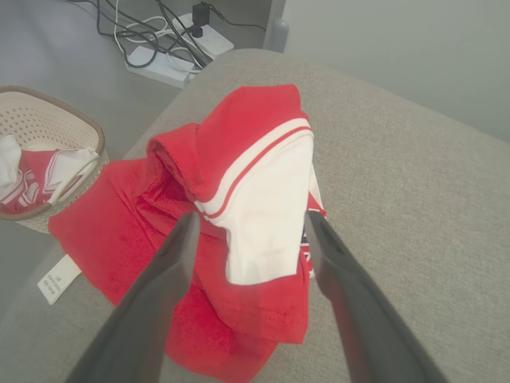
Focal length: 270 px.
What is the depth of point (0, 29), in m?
0.904
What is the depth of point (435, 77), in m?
0.571
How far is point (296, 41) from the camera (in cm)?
63.8
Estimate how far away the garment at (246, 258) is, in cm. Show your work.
Real span: about 14.7 cm
Edge pixels: (155, 136), (303, 335)
Span in the image = sqrt((303 - 155)^2 + (335 - 136)^2) = 248 px
Distance = focal length * real span / span in the image = 270 * 14.7 / 248 = 16.0 cm
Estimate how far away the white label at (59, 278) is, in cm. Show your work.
Real span: about 3.1 cm
Edge pixels: (43, 294), (75, 263)
Span in the image = sqrt((75 - 43)^2 + (294 - 263)^2) = 45 px
Distance = focal length * real span / span in the image = 270 * 3.1 / 45 = 18.6 cm
